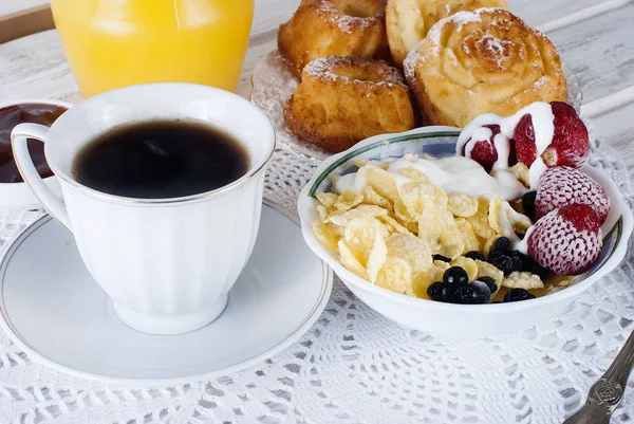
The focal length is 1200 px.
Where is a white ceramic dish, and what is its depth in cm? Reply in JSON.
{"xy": [285, 85], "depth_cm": 64.4}
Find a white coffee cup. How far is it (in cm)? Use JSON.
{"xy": [154, 233], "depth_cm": 43.3}
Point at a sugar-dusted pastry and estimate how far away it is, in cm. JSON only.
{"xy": [482, 68], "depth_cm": 58.7}
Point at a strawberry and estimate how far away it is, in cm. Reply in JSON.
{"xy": [570, 191], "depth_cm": 47.5}
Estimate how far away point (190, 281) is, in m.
0.454
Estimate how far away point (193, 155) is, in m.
0.465
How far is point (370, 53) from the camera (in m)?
0.642
